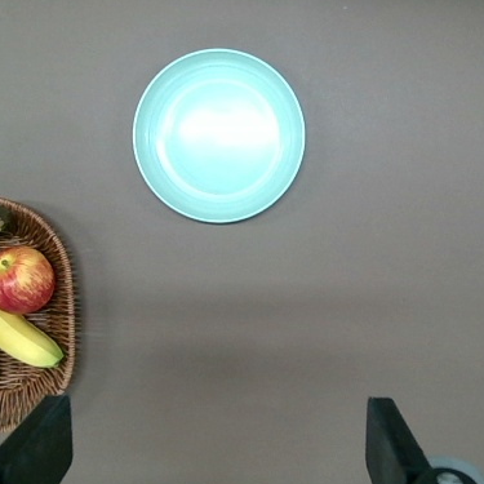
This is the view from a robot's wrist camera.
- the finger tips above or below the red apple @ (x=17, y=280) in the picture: below
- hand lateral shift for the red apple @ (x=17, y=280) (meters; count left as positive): +0.241
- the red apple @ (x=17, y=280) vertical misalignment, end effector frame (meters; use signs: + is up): -0.036
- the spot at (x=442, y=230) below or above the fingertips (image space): above
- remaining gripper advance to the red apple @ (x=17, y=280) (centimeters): 36.6
